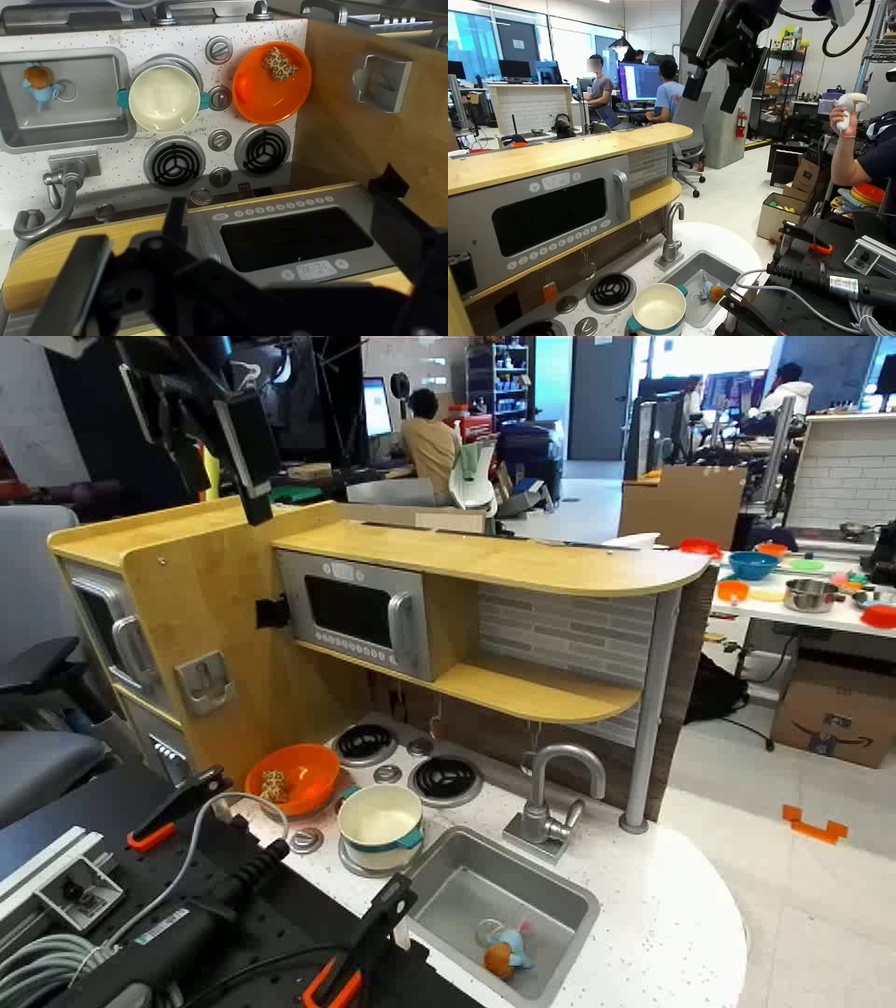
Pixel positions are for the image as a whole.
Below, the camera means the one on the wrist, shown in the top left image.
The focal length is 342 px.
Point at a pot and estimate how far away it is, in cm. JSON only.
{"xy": [164, 96], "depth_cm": 64.4}
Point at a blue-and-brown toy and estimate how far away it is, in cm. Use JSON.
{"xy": [39, 84], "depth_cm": 63.2}
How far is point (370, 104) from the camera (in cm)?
52.6
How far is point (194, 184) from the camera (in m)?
0.78
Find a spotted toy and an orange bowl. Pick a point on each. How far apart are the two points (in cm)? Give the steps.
Spotted toy: pixel (278, 64), depth ≈ 66.5 cm
Orange bowl: pixel (268, 100), depth ≈ 70.5 cm
Gap in the image plane ≈ 6.5 cm
Depth gap = 70.5 - 66.5 = 4.0 cm
Distance = √(gap in the image plane² + depth gap²) = √(6.5² + 4.0²) = 7.6 cm
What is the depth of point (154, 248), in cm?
11.0
